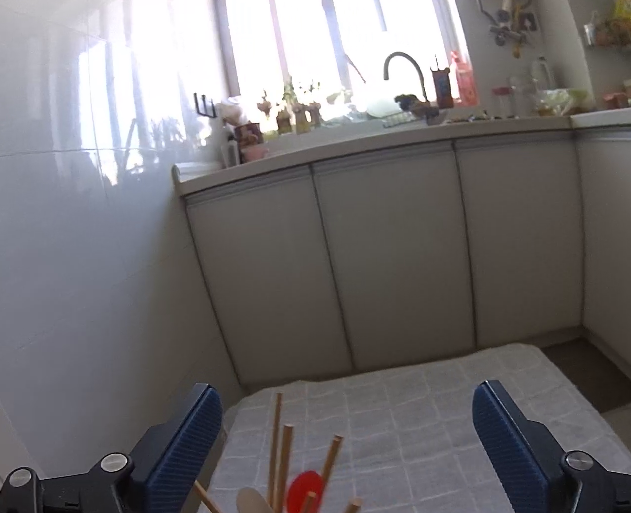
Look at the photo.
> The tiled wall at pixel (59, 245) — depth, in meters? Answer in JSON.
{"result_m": 0.545}
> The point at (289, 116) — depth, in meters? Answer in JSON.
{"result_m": 1.491}
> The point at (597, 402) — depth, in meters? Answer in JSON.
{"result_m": 0.733}
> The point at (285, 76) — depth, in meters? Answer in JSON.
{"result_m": 1.506}
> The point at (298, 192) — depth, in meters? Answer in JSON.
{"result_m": 1.000}
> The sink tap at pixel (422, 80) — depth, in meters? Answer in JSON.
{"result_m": 1.241}
